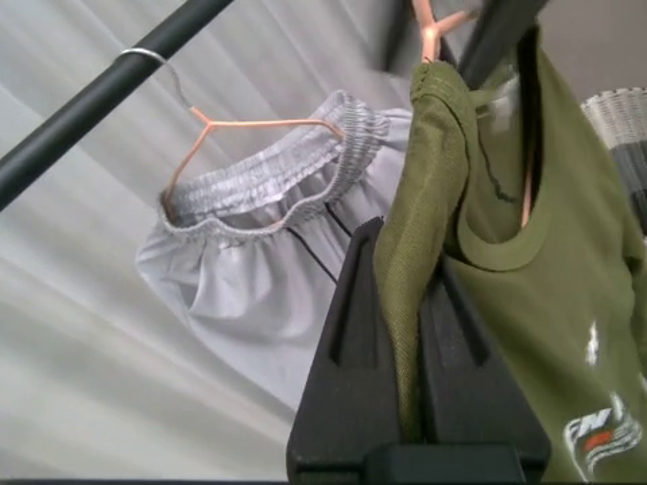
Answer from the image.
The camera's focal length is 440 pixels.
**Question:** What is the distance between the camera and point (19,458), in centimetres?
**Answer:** 86.6 centimetres

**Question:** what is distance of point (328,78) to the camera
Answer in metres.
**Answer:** 1.244 metres

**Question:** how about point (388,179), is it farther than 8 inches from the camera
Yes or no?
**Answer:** Yes

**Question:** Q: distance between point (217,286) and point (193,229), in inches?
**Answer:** 3.4 inches

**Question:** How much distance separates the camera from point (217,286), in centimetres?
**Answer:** 51.2 centimetres

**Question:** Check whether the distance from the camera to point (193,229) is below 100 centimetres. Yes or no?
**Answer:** Yes

